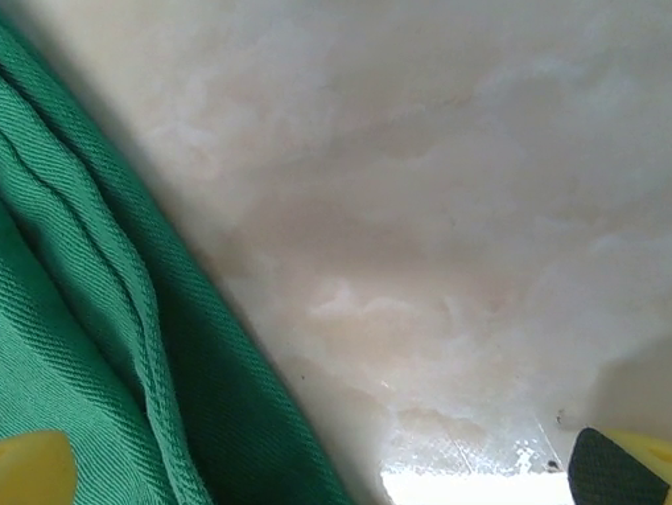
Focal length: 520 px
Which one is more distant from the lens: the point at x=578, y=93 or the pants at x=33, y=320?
The pants at x=33, y=320
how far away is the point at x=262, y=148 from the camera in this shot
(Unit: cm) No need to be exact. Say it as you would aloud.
Twelve centimetres
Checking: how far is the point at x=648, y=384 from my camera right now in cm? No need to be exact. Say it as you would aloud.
Nine centimetres
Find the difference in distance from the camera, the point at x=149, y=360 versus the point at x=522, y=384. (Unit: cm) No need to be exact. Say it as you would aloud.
Two centimetres
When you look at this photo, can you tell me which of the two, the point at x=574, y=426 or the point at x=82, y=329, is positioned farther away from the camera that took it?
The point at x=82, y=329
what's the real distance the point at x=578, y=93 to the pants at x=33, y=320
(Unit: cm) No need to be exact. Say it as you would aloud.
Fourteen centimetres
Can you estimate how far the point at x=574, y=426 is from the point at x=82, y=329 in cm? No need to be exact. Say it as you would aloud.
Twelve centimetres
